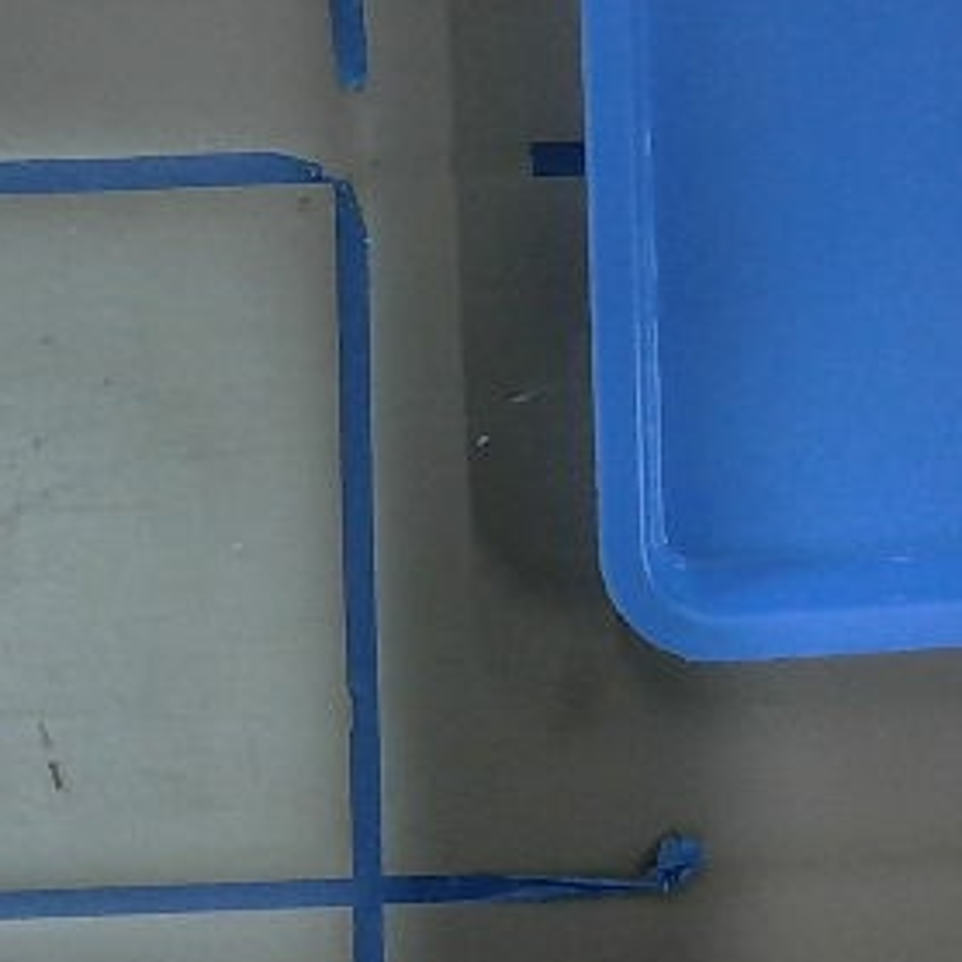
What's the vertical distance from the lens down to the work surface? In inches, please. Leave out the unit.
19.7
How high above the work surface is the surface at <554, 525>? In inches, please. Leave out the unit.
0.0
